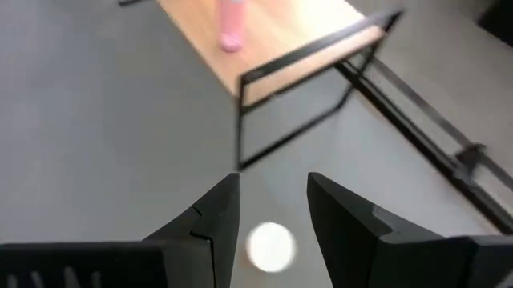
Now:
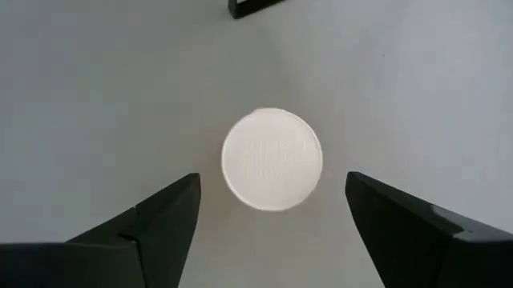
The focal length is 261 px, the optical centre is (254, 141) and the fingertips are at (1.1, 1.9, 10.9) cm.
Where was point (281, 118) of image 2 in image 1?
[275, 229]
